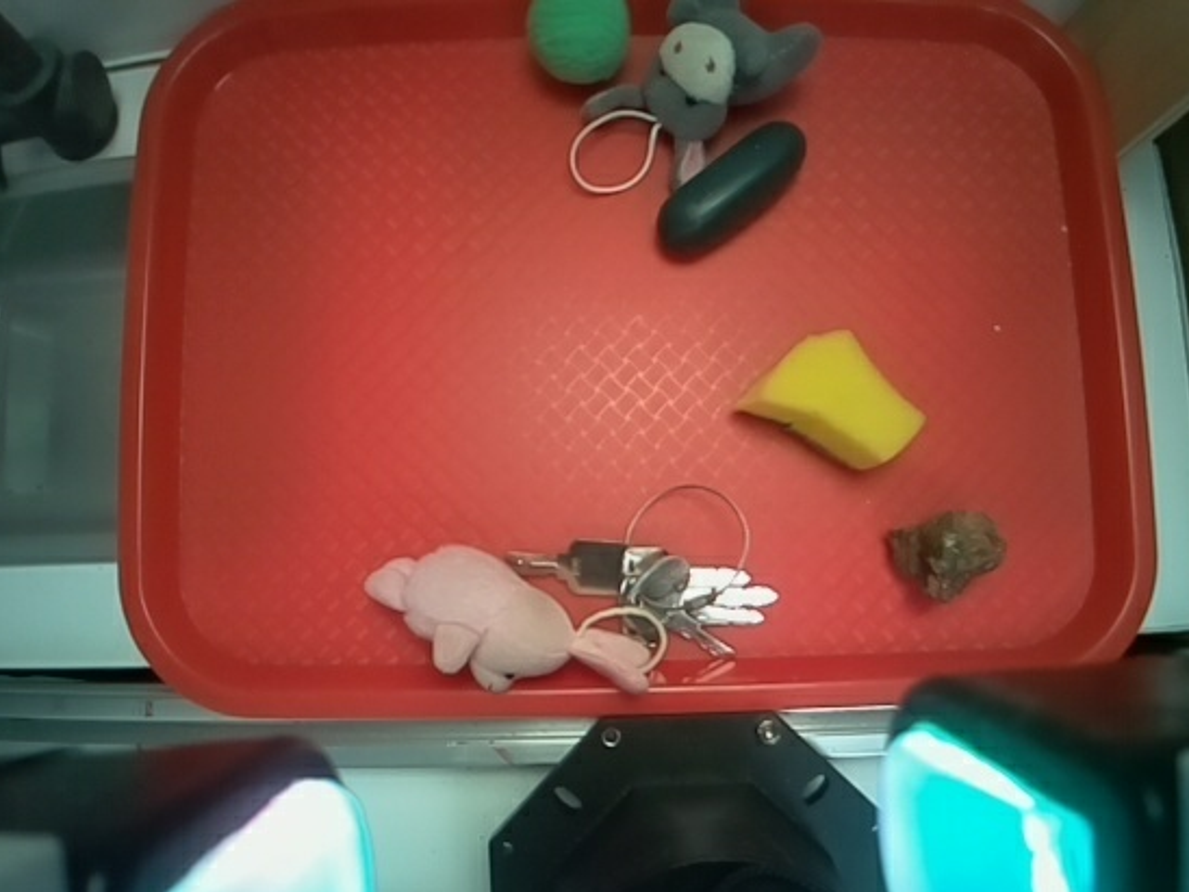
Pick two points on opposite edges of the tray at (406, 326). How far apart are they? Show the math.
True size ≈ 42.4 cm
Edges: (124, 359), (1138, 359)
Size in the image = 1138 - 124 = 1014 px
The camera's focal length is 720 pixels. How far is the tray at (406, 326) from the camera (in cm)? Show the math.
Distance from the camera = focal length · true size / size in the image = 720 · 42.4 / 1014 = 30.1 cm
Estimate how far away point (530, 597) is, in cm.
27.3
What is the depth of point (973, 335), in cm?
30.4
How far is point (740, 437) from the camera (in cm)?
29.9
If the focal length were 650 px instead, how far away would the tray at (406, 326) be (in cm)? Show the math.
Distance from the camera = focal length · true size / size in the image = 650 · 42.4 / 1014 = 27.2 cm
